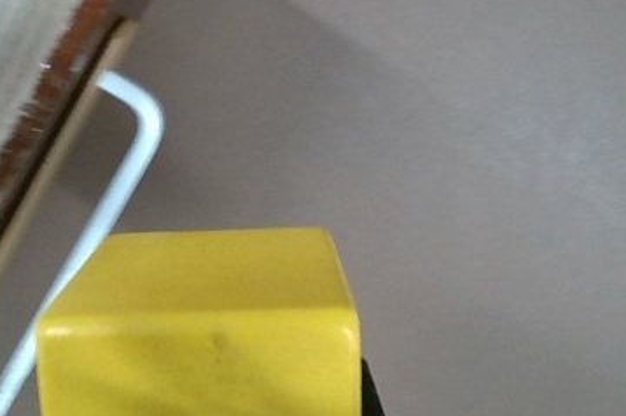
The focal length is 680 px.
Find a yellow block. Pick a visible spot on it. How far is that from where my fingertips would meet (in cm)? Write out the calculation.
Where the fingertips would meet: pixel (223, 390), depth: about 16.4 cm
Yellow block: pixel (200, 352), depth: about 11.0 cm
Ahead = object depth - fingertip depth = 11.0 - 16.4 = -5.4 cm
Right of the fingertips: about 0.0 cm
Down from the fingertips: about -2.6 cm
Distance = sqrt(ahead^2 + right^2 + down^2) = sqrt((-5.4)^2 + 0.0^2 + (-2.6)^2) = 6.0 cm
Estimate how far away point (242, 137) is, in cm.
40.8
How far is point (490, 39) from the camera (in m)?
0.397
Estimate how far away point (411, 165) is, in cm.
40.7
